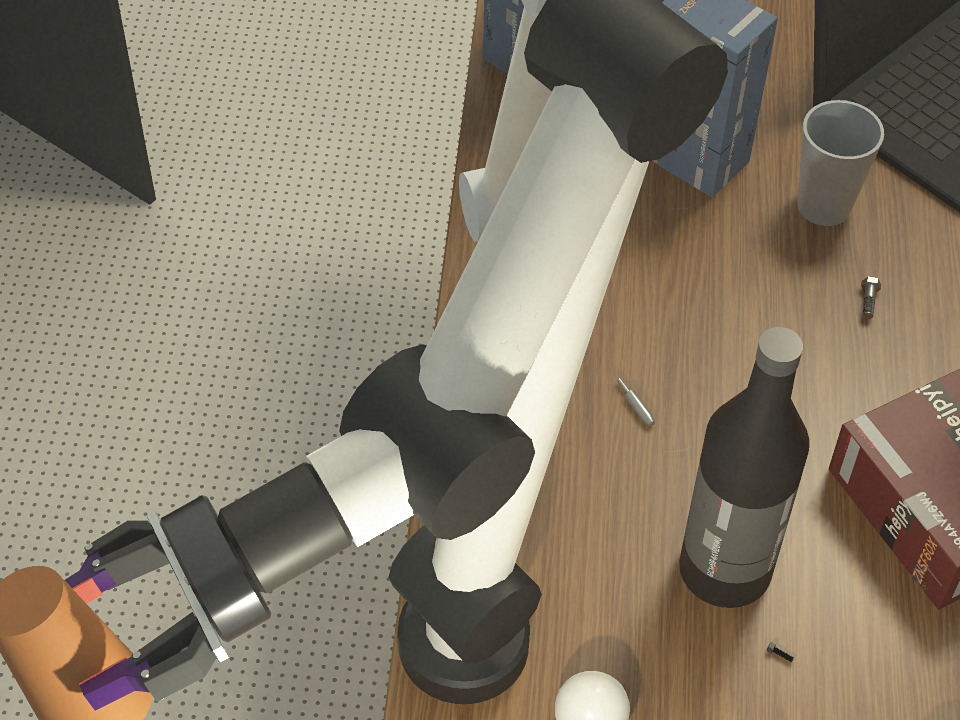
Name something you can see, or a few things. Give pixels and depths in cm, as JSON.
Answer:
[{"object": "bottle", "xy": [747, 481], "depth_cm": 130.9}, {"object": "bolt", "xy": [870, 295], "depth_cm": 163.4}]

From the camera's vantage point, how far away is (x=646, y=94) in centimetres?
97.4

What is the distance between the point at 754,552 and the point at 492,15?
0.642 m

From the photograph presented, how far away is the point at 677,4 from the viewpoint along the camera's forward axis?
160.2 cm

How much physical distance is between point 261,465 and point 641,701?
3.808 feet

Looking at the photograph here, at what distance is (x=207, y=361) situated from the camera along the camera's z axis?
2584 millimetres

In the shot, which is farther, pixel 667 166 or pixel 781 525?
pixel 667 166

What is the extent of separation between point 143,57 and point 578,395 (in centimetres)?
159.2

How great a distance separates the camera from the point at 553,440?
1221mm

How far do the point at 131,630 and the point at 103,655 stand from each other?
135.2cm

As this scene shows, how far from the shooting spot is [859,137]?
166.8cm

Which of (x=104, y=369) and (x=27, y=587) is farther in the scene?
(x=104, y=369)

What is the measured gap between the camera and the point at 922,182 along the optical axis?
5.654 ft

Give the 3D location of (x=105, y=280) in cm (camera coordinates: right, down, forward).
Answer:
(-55.0, -11.7, 266.9)

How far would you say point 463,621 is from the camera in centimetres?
130.9

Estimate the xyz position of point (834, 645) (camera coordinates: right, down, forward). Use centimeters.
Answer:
(28.1, 22.6, 143.9)

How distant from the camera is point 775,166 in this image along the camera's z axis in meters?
1.743

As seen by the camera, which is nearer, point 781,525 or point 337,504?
point 337,504
